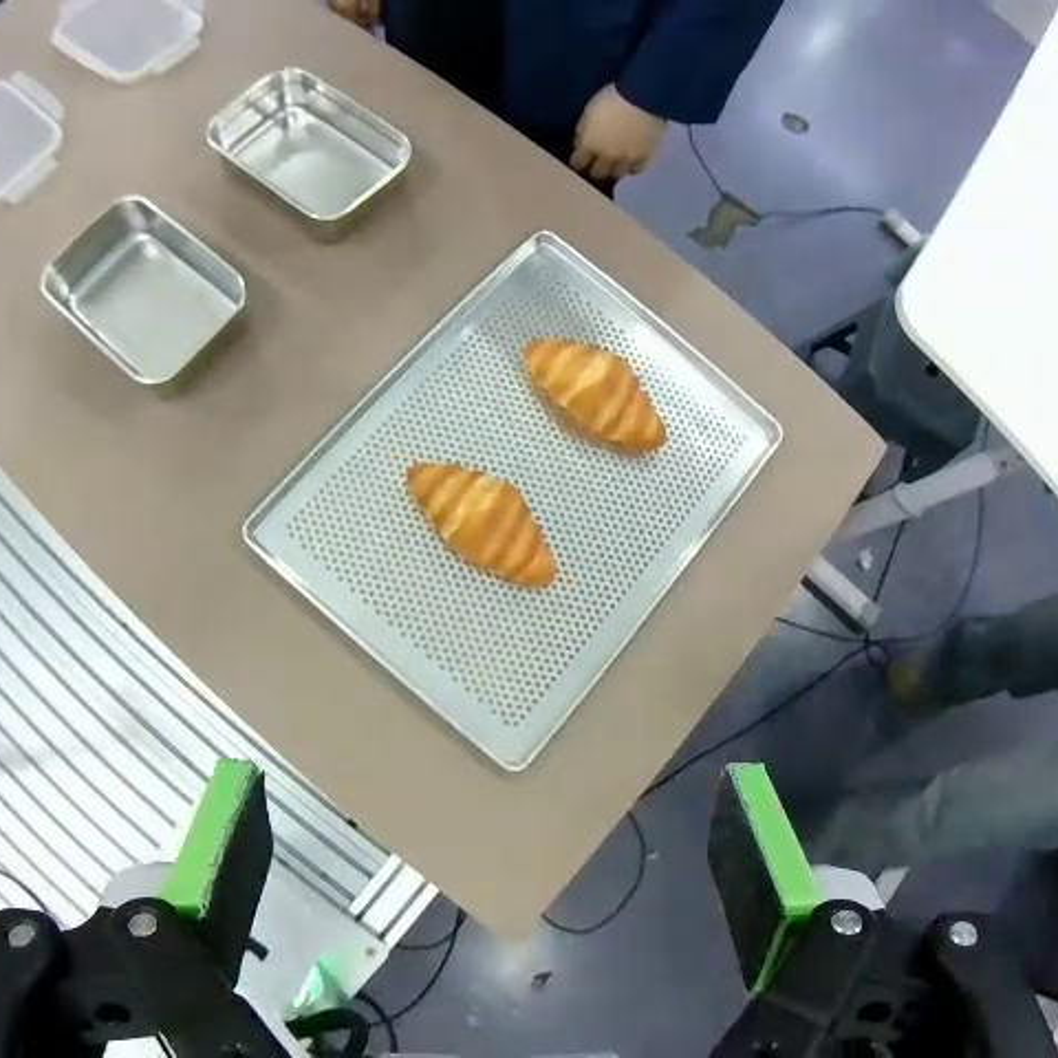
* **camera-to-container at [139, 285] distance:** 0.677 m.
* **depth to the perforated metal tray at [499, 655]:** 0.658 m.
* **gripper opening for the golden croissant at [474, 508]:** 0.069 m.
